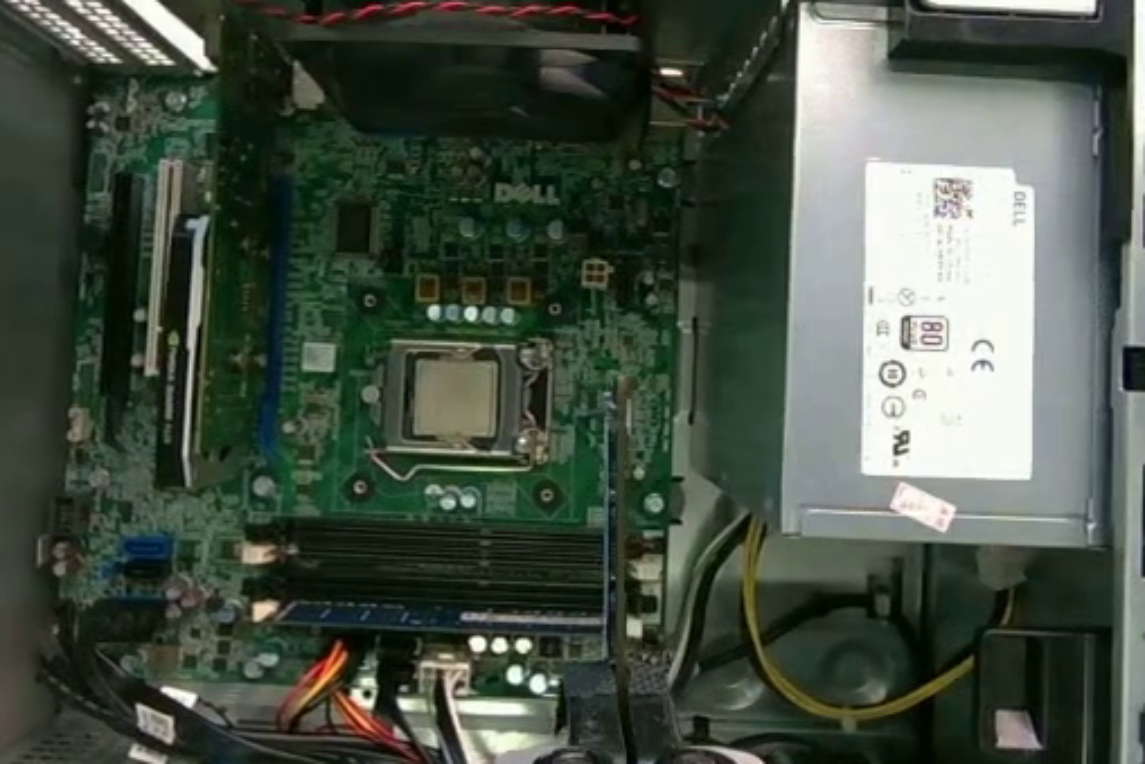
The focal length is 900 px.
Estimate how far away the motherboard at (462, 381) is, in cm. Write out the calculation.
Actual size ≈ 24.2 cm
Endpoints: (76, 345), (673, 401)
Apparent size = √((673 - 76)² + (401 - 345)²) = 600 px
Depth = focal length · actual size / apparent size = 900 · 24.2 / 600 = 36.3 cm
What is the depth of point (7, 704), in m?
0.330
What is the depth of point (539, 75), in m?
0.262
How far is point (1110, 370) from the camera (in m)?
0.219
